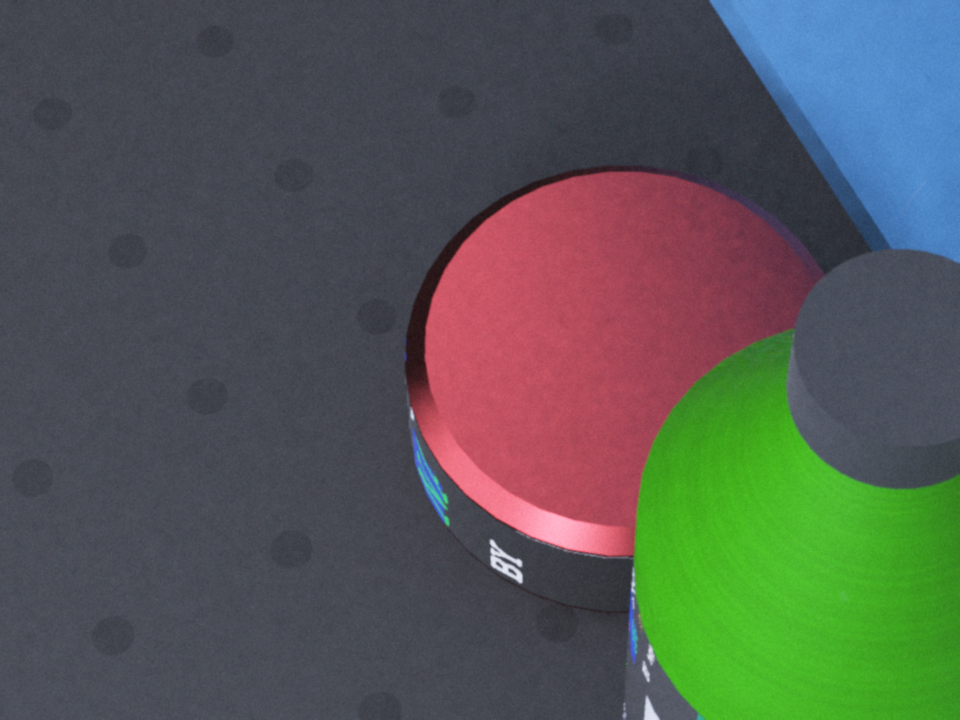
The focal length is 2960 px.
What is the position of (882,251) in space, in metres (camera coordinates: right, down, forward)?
(0.055, -0.015, 0.401)

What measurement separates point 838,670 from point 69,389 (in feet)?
0.745

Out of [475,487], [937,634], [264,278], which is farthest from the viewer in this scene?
[264,278]

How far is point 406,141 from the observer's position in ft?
2.057

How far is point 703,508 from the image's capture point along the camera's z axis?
0.429 metres

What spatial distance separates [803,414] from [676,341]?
6.54 inches

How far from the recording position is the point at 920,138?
0.613 meters

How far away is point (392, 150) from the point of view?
0.626 m

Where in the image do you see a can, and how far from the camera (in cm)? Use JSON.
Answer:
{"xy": [581, 359], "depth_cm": 56.2}

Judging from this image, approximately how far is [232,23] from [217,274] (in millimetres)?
63

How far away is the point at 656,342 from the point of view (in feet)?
1.848

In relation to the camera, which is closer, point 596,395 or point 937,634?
point 937,634

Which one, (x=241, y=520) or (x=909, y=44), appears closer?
(x=241, y=520)

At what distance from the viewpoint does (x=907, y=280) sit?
399mm

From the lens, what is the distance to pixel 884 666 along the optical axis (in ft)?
1.380

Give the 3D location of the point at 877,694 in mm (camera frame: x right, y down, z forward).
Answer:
(57, 48, 423)

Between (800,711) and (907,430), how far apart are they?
5.8cm

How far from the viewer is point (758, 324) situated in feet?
1.853
